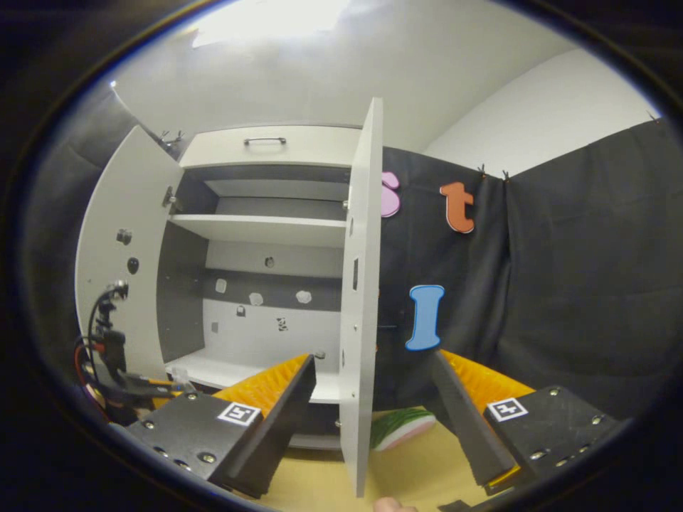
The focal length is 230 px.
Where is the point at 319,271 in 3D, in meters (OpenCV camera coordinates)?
(-0.068, 0.054, 0.704)

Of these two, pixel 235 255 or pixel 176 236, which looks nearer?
pixel 176 236

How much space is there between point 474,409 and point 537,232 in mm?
1007

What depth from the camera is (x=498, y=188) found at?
2.968ft

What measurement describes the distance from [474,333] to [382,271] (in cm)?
48.7

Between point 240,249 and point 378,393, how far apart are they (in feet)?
2.52

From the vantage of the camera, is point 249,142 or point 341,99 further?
point 341,99

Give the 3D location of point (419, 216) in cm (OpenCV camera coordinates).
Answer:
(30.1, -17.7, 83.9)

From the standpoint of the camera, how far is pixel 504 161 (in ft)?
3.52

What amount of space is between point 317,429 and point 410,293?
62.4 cm

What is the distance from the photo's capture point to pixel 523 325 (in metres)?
0.66

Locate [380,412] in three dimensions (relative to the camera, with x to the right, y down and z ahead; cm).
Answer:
(12.5, 68.0, 67.3)

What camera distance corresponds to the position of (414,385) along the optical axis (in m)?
0.73

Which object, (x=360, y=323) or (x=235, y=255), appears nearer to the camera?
(x=360, y=323)

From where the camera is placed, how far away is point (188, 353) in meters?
0.52

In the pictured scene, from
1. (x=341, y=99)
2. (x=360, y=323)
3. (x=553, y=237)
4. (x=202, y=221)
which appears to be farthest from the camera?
(x=341, y=99)

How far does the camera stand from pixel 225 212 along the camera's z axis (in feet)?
2.32

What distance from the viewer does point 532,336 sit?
604 millimetres

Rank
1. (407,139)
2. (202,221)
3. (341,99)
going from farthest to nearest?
(407,139) → (341,99) → (202,221)

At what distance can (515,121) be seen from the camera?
37.59 inches

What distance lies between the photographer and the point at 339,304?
693mm

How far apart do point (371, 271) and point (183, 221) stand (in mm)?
502

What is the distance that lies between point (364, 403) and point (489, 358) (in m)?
0.89
